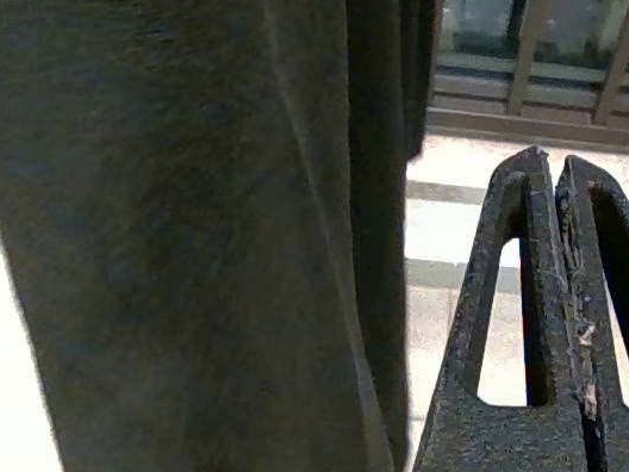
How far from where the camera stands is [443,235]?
1181mm

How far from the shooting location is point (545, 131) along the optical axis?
1.06m

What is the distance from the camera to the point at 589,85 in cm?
103.7

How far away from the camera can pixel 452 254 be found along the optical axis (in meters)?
1.21

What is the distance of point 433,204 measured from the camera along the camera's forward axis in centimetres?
113.4

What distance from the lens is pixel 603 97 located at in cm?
99.8

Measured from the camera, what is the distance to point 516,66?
985 millimetres

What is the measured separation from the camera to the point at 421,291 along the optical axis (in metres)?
1.27
